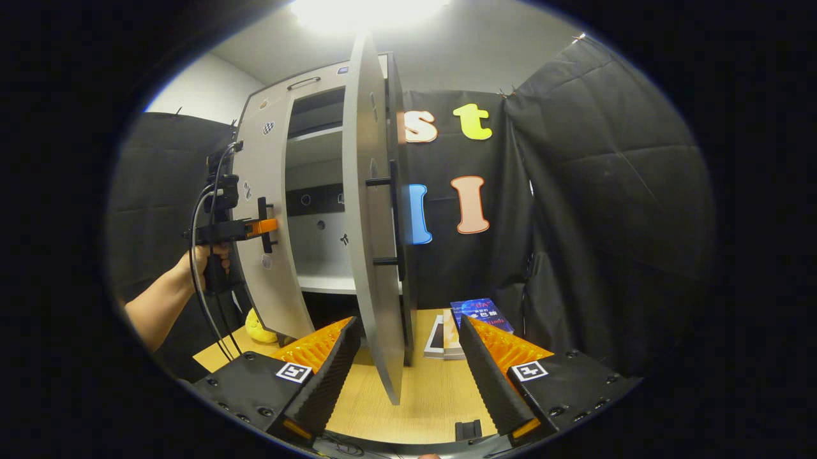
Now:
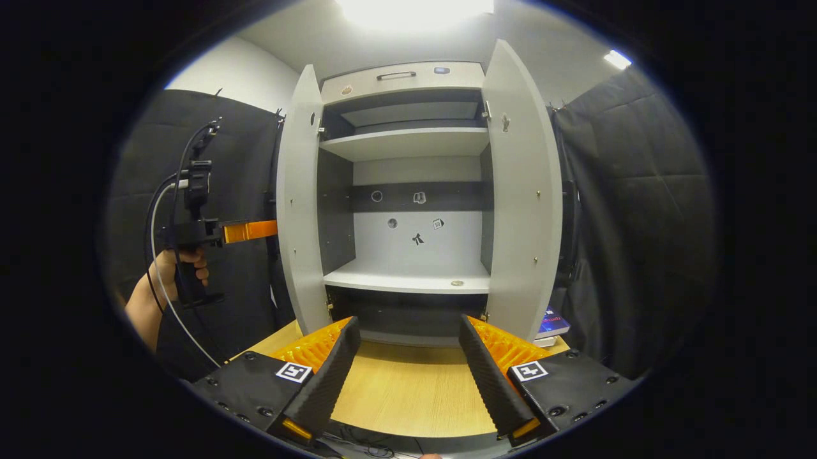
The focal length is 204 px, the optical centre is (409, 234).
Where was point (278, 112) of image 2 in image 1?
[233, 123]
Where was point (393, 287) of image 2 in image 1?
[305, 287]
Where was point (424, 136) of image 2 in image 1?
[325, 138]
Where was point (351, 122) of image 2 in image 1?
hidden
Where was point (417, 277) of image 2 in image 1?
[334, 277]
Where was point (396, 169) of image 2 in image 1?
[320, 172]
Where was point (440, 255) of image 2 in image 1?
hidden
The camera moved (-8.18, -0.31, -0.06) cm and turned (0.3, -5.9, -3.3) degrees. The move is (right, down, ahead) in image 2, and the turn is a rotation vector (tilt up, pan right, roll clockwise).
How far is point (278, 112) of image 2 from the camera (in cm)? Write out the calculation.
Same point in image 1: (233, 123)
Lens distortion: too large to triangulate
Depth by eye ≈ 34.9 cm
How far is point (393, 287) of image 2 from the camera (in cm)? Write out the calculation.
Same point in image 1: (305, 287)
Lens distortion: too large to triangulate
Depth by eye ≈ 21.4 cm
